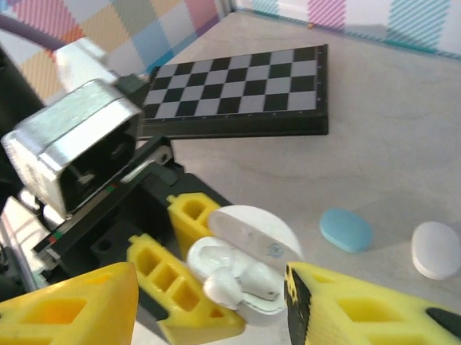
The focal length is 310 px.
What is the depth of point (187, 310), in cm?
13.6
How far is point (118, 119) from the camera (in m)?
0.11
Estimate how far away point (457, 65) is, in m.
0.49
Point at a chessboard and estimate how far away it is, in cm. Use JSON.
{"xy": [269, 93], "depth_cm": 52.3}
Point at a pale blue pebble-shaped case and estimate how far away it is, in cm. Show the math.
Location: (344, 229)
Endpoints: (338, 246), (354, 213)
Span in the image = sqrt((354 - 338)**2 + (246 - 213)**2) = 37 px
Actual span ~ 4.5 cm
Depth = focal length * actual span / span in the image = 310 * 4.5 / 37 = 37.7 cm
